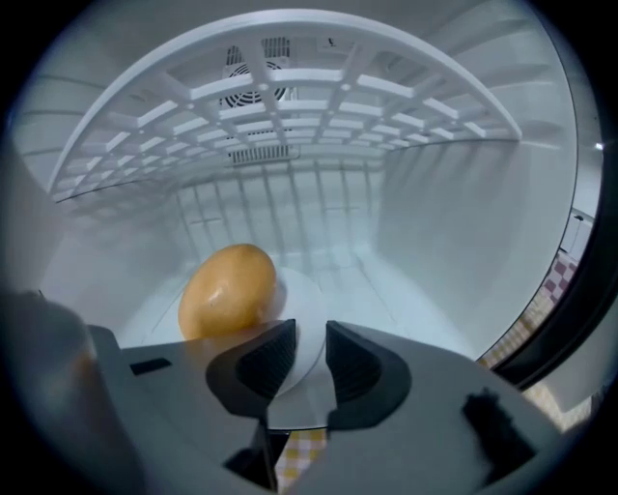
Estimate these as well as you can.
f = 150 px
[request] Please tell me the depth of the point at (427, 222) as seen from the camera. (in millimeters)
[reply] 124 millimeters.
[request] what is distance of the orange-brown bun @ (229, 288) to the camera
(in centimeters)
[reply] 9.4 centimeters.
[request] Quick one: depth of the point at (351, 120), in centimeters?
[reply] 8.7 centimeters.
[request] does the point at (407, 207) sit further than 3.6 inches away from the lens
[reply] Yes.
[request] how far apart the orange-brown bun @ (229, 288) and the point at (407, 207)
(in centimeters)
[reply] 19.7 centimeters.
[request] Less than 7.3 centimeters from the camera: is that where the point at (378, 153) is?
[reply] No.
